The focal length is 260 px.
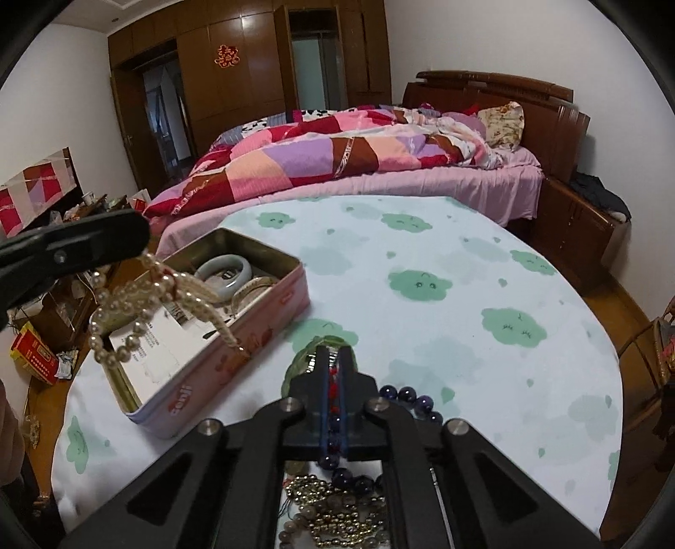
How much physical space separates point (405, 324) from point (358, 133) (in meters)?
1.07

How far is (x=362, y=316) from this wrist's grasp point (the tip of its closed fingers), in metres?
0.11

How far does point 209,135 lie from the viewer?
2.52 metres

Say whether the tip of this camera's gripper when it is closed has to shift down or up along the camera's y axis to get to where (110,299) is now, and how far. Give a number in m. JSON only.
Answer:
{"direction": "up", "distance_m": 0.032}

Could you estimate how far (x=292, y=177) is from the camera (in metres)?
0.85

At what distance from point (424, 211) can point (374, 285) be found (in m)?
0.17

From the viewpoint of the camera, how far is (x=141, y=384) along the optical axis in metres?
0.18

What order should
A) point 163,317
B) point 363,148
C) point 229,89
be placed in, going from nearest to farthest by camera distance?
point 163,317, point 363,148, point 229,89

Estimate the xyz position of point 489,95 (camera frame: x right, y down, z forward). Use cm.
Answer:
(116.7, -140.6, 120.8)

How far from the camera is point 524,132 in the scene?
104.5cm

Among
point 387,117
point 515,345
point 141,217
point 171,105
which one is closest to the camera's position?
point 141,217

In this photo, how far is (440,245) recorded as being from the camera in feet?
0.96

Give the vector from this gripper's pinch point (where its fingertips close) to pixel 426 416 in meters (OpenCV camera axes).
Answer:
(0.065, 0.051, 0.024)

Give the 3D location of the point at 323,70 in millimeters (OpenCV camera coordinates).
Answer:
(-82, -3212, 2811)

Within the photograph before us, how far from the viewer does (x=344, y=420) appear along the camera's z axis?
0.07m

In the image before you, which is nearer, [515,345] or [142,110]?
[515,345]

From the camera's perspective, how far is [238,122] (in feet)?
8.29

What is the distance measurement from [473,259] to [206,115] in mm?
3333

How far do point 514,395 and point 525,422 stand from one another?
2.6 cm

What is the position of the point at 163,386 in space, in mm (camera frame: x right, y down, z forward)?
(-110, 65, 138)

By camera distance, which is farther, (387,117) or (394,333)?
(387,117)

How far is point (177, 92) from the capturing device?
9.634ft

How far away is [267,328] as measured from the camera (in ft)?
0.70

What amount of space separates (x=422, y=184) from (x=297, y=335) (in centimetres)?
90.7

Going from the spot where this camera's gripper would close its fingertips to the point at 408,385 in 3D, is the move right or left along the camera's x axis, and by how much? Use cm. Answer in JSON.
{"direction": "right", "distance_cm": 5.8}

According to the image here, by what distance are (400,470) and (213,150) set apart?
1811 mm

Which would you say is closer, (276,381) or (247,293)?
(276,381)
